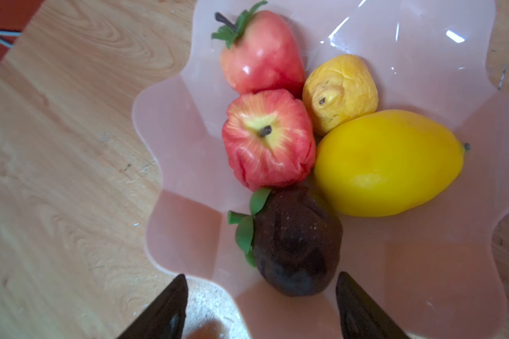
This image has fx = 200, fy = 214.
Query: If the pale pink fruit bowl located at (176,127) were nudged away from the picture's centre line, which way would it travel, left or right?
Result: Left
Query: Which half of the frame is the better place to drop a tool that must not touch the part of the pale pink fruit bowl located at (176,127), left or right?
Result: Right
